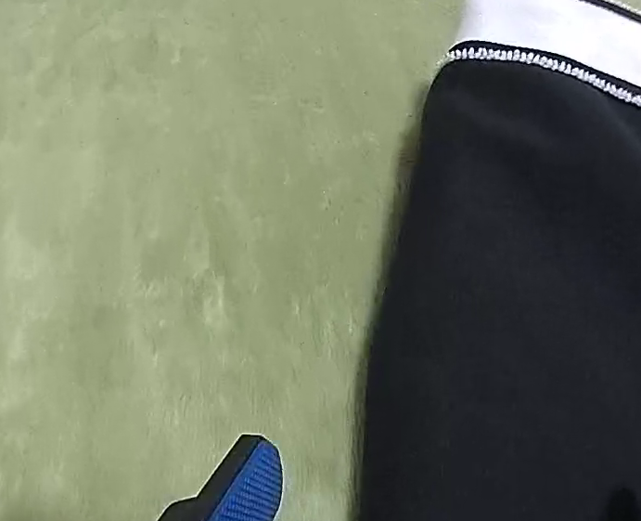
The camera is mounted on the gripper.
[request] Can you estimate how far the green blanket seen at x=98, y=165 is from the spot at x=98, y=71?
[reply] 53 mm.
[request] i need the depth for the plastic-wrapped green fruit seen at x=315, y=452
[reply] I don't see a plastic-wrapped green fruit.
